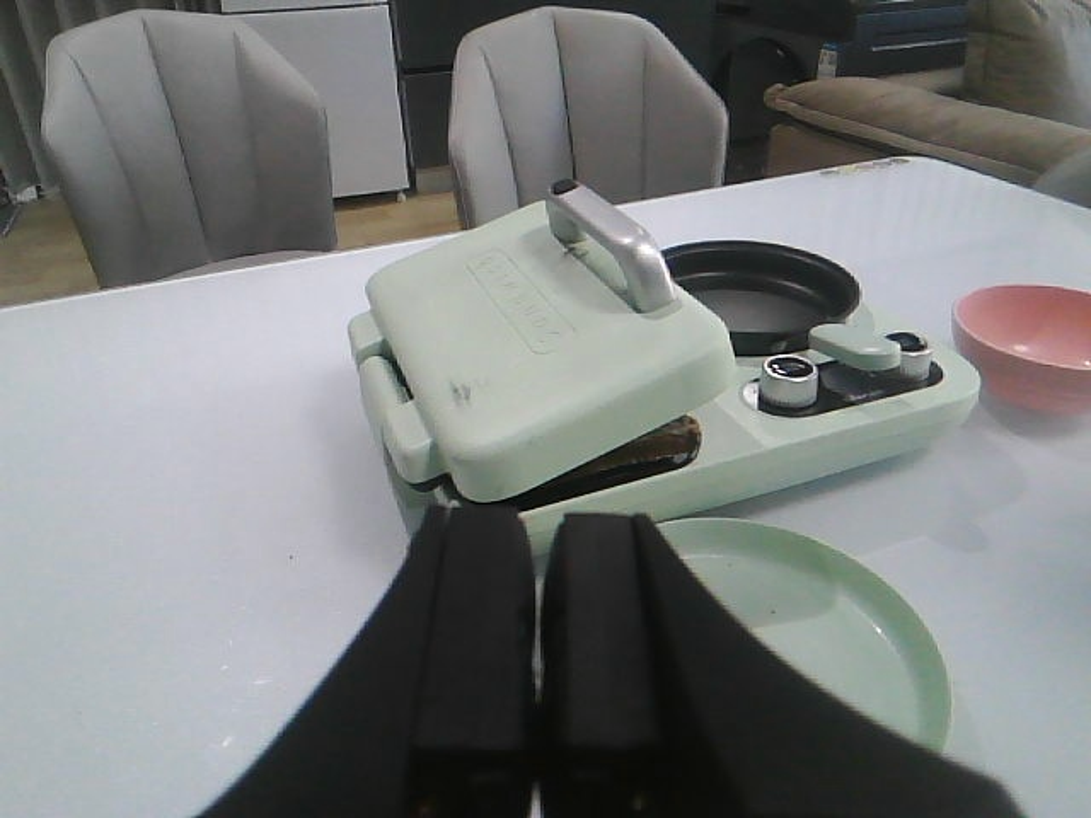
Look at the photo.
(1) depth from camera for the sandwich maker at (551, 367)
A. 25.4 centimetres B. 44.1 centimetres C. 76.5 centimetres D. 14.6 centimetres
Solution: B
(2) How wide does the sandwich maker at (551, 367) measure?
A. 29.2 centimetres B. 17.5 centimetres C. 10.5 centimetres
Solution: B
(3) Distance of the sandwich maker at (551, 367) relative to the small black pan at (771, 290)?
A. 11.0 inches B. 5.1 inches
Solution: A
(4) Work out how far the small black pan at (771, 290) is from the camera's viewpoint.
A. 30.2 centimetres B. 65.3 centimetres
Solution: B
